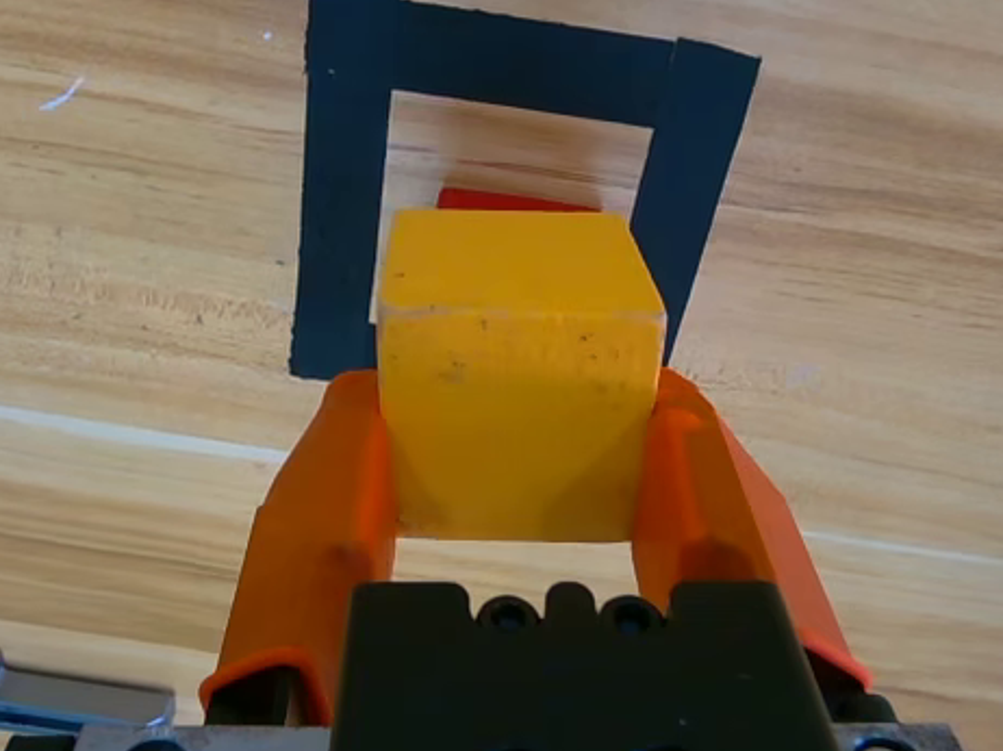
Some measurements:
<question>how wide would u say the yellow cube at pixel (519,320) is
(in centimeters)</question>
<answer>4 centimeters</answer>
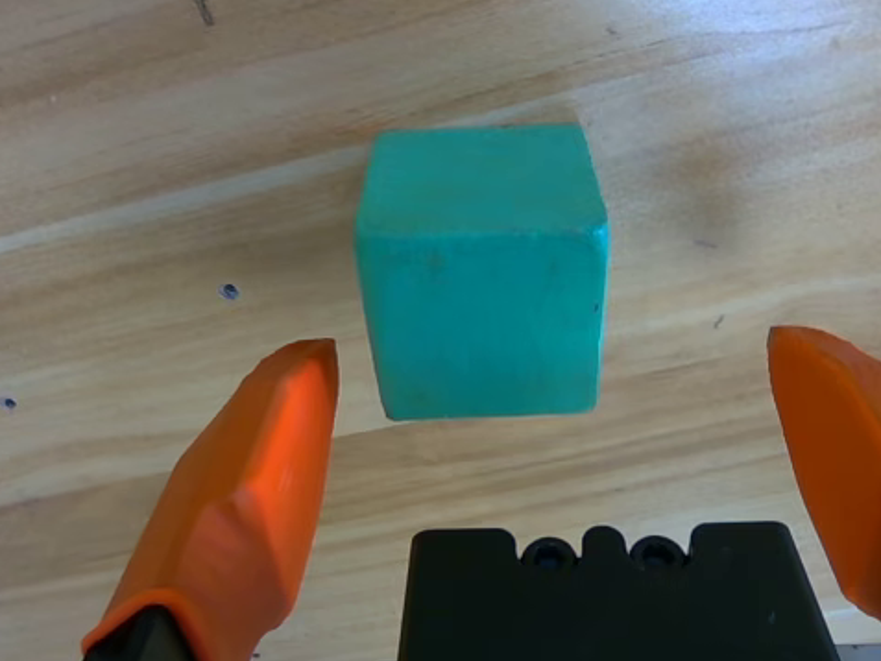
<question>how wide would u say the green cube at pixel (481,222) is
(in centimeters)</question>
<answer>4 centimeters</answer>
